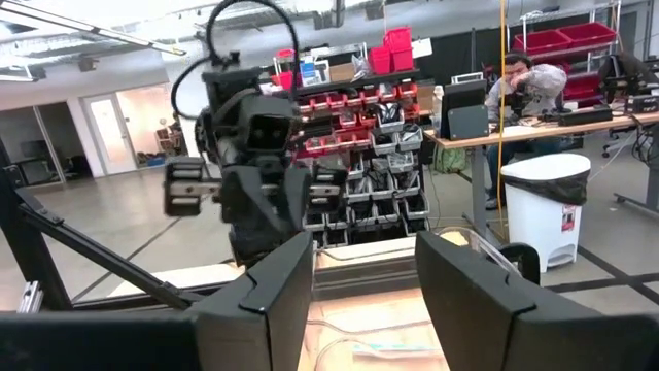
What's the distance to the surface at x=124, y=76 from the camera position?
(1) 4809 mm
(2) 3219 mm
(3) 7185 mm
1
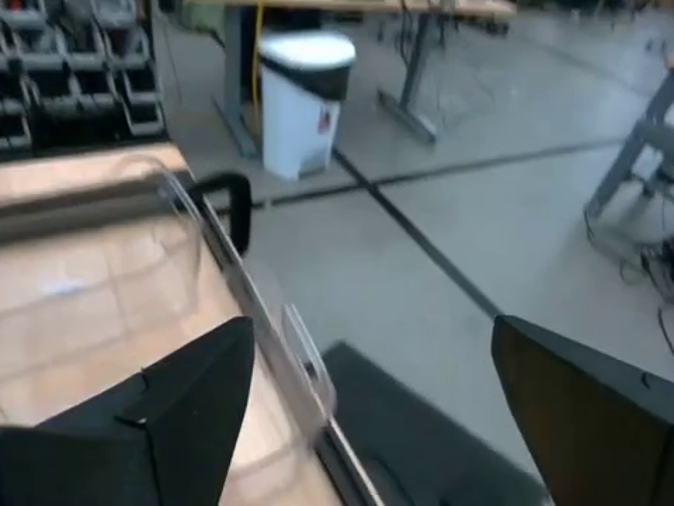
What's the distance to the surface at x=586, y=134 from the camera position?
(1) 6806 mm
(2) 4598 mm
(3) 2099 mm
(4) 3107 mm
4
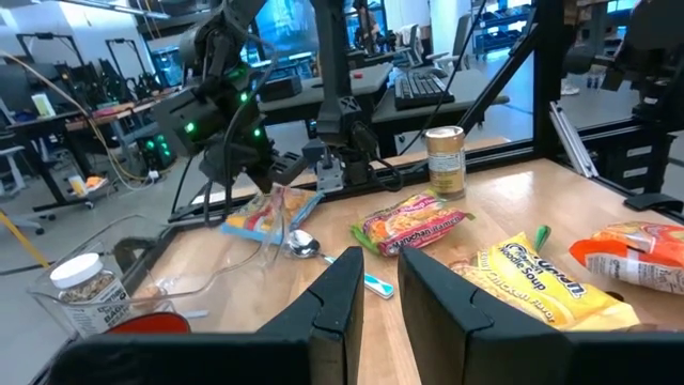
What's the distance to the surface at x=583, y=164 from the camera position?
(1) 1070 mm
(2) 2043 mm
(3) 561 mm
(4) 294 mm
3
